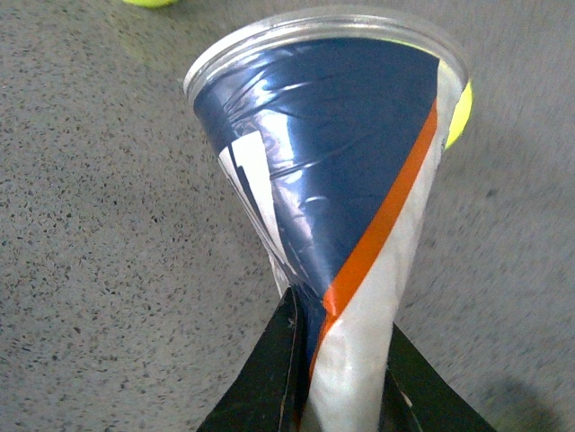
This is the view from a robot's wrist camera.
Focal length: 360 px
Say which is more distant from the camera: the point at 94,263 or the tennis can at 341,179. the point at 94,263
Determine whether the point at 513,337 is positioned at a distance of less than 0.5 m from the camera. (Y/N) Y
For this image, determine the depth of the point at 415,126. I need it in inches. 3.2 in
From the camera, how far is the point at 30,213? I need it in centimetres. 20.4 cm
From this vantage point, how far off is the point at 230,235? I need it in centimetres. 21.9 cm
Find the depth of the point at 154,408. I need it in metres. 0.192 m
